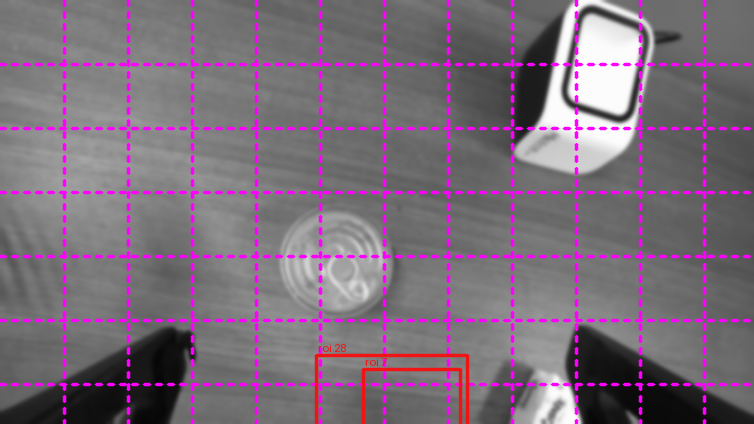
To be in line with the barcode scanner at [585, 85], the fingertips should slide 16.8 centimetres right.
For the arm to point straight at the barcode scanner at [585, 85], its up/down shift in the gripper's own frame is 3.0 centimetres up.
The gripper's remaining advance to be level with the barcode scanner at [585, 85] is 25.0 centimetres.
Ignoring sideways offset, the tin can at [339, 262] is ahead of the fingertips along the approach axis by 14.7 centimetres.
